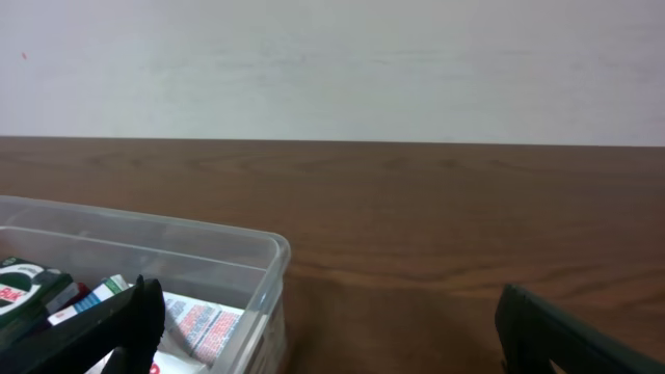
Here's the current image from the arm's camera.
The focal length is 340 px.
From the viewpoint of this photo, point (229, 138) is 65 cm away.
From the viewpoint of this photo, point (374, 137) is 61 cm away.
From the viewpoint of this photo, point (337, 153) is 58 cm away.
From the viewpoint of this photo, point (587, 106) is 53 cm away.
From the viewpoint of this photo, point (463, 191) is 46 cm away.
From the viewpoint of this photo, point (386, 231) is 39 cm away.
